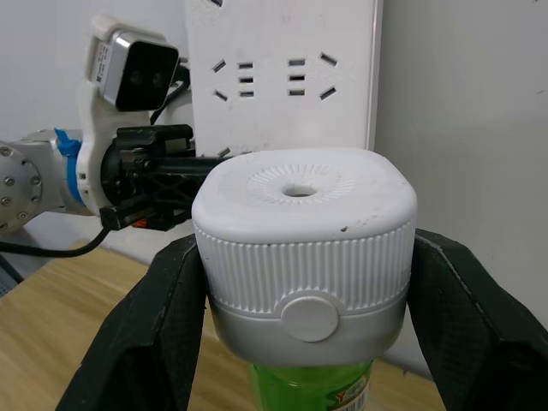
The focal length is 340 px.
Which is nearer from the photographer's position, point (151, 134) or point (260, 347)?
point (260, 347)

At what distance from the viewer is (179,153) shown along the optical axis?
0.669 ft

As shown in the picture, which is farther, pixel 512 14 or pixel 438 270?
pixel 512 14

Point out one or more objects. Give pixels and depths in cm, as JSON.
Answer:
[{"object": "heater", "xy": [303, 253], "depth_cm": 7.0}]

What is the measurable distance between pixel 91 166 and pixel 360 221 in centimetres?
16.6

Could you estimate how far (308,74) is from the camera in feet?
0.554

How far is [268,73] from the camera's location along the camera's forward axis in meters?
0.172

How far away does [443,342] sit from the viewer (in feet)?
0.238

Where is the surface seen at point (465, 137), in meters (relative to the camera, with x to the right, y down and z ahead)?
(0.106, -0.036, 0.183)

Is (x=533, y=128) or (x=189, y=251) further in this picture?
(x=533, y=128)

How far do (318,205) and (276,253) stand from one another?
0.048 feet

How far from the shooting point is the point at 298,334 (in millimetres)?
77

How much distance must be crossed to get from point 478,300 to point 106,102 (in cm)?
19.4

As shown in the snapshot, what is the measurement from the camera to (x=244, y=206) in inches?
3.08

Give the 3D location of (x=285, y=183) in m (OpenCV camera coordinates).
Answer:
(0.003, -0.005, 0.094)

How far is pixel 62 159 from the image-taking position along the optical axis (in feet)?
0.665

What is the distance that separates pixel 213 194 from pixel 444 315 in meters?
0.061

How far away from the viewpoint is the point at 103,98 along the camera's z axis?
7.18 inches
